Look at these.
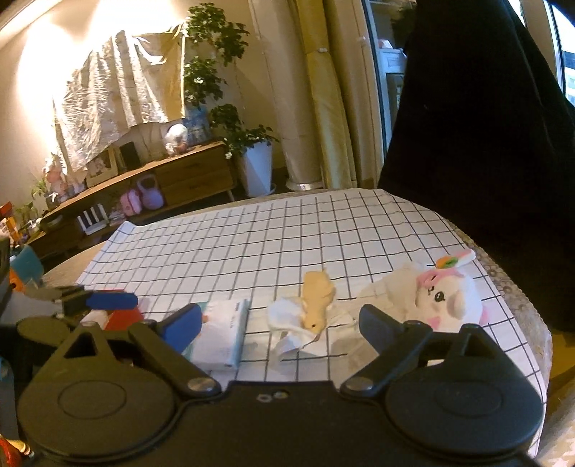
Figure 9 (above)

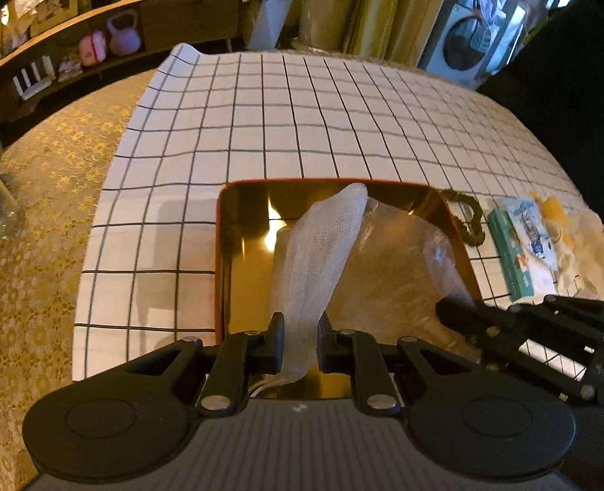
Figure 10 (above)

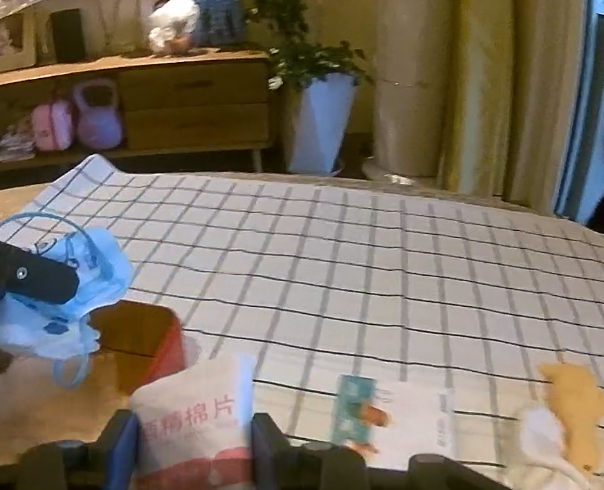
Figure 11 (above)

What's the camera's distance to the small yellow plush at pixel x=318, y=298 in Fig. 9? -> ~13.3 inches
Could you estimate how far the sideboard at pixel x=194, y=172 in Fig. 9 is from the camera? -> ~61.8 inches
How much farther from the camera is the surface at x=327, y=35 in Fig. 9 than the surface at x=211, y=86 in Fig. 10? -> 31.8 inches
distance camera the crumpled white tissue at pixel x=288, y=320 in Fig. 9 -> ~12.2 inches
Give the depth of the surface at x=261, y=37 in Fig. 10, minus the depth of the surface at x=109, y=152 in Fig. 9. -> -12.2 inches
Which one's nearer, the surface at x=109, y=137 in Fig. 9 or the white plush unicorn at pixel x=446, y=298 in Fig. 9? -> the white plush unicorn at pixel x=446, y=298 in Fig. 9
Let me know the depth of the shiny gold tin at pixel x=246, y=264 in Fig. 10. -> ~8.8 inches
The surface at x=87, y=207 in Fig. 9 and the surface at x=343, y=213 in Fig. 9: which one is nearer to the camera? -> the surface at x=343, y=213 in Fig. 9
